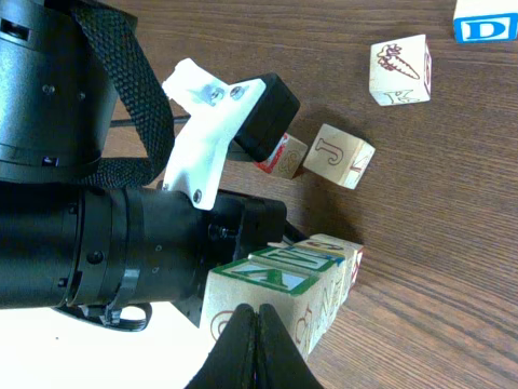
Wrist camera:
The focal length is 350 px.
How far are the pincers' tips from the reddish sketch at column 393, row 64? Roughly is fine. Spell it out. One hundred seventy-four millimetres.
what in-plane offset gets the end effector aligned with the light-wood block at column 340, row 155 in the wrist cam view
Roughly is fine. Spell it out. Right by fifty-two millimetres, up by three millimetres.
depth of the light-wood block at column 340, row 155
Roughly is fine. Spell it out. Two hundred fifteen millimetres.
